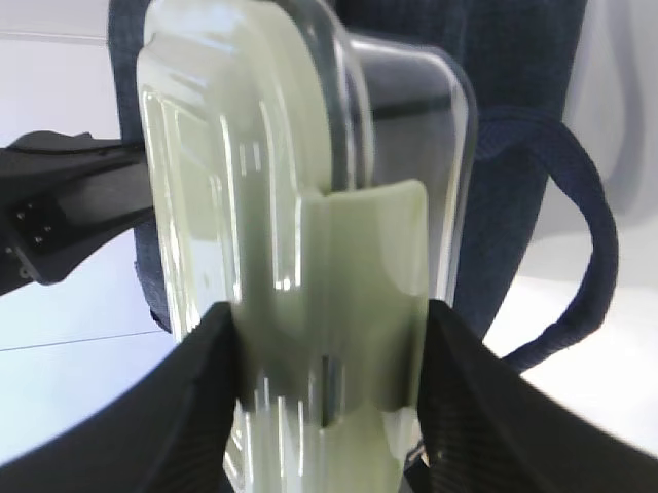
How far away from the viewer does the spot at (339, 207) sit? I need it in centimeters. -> 8.6 cm
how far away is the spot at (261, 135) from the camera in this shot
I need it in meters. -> 0.090 m
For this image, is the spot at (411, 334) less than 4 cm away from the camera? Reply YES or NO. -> NO
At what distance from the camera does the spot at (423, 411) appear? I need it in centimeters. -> 10.6 cm
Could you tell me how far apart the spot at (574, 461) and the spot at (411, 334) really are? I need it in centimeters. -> 4.3 cm
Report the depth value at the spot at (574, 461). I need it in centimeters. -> 6.1 cm
